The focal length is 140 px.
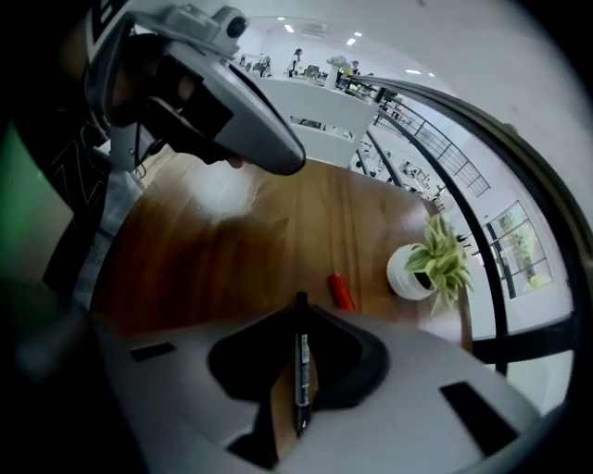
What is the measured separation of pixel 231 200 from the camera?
16.5 centimetres

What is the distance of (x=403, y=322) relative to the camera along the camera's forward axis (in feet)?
0.414

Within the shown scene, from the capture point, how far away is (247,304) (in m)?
0.113

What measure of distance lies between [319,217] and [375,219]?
91 mm

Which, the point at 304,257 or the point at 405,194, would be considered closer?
the point at 304,257

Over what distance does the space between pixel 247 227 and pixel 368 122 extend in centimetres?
44.1

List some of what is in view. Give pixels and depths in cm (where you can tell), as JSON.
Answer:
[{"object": "small potted plant", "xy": [428, 264], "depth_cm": 8.9}, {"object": "marker", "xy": [301, 380]}]

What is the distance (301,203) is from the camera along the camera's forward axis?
184 mm

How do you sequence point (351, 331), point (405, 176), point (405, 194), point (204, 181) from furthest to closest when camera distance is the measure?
1. point (405, 176)
2. point (405, 194)
3. point (204, 181)
4. point (351, 331)

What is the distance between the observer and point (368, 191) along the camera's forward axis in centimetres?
22.6

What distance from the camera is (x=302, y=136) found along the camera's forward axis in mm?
389

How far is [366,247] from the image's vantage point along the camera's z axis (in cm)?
16.7

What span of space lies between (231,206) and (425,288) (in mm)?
233

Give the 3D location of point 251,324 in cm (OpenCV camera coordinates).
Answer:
(-2.8, 4.9, 6.6)

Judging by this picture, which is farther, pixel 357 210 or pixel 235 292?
pixel 357 210

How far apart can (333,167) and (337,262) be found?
18.3 cm

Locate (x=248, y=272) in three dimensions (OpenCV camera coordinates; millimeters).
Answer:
(-52, 37, 128)

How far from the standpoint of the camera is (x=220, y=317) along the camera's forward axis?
102mm
